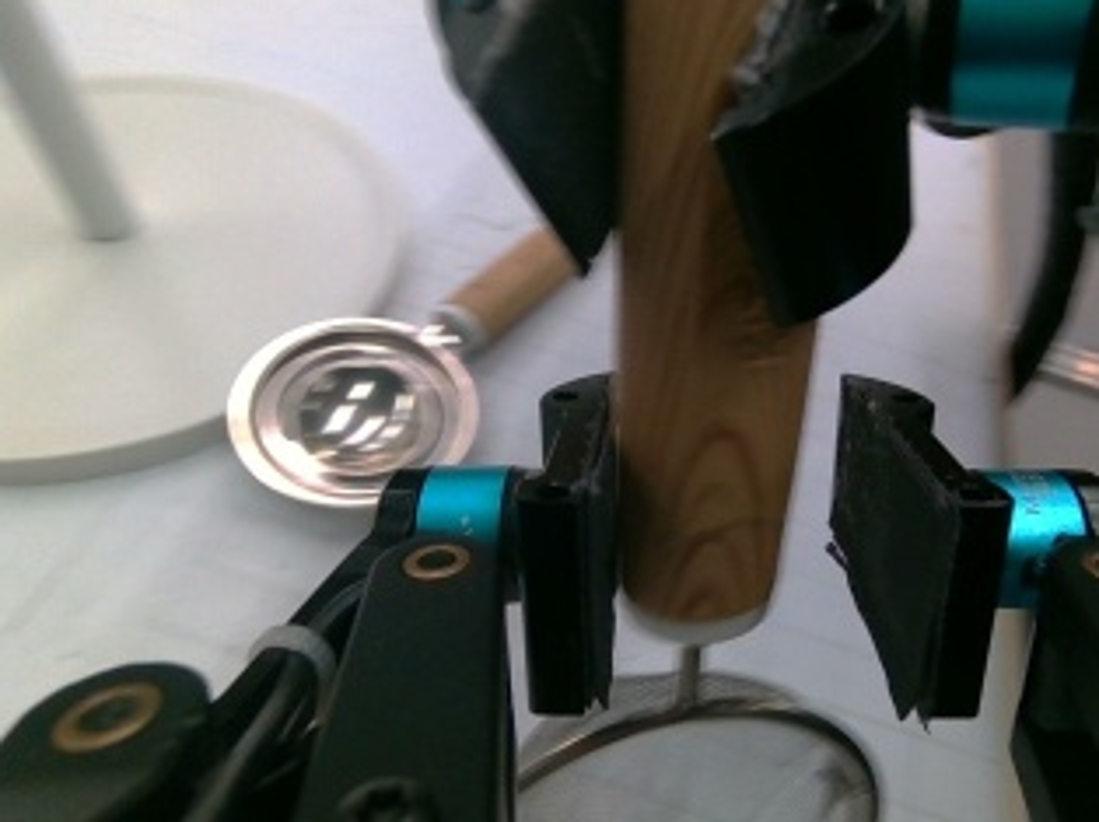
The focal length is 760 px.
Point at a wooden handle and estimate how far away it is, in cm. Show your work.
Location: (526, 271)
Edge pixels: (486, 266), (523, 313)
Size in the image = sqrt((523 - 486)**2 + (313 - 266)**2) = 60 px
True size ~ 2.2 cm
Depth = focal length * true size / size in the image = 760 * 2.2 / 60 = 27.9 cm
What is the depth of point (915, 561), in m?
0.079
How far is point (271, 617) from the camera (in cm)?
21.3
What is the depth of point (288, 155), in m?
0.318
